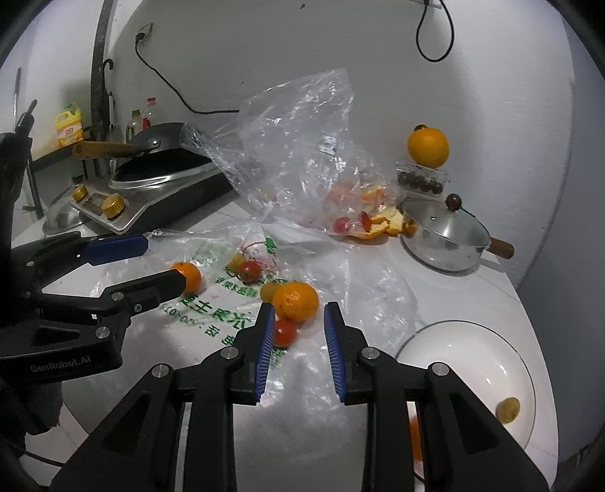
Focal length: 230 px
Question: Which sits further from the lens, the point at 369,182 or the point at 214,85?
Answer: The point at 214,85.

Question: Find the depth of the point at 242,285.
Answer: Approx. 27.3 centimetres.

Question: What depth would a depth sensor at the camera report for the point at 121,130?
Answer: Approx. 72.8 centimetres.

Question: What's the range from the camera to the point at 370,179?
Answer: Approx. 42.4 centimetres.

